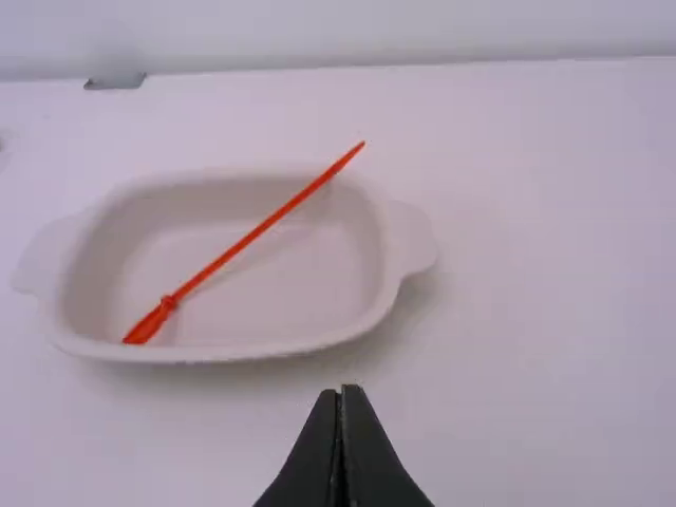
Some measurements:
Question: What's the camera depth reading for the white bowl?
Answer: About 0.272 m

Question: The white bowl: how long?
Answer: About 0.233 m

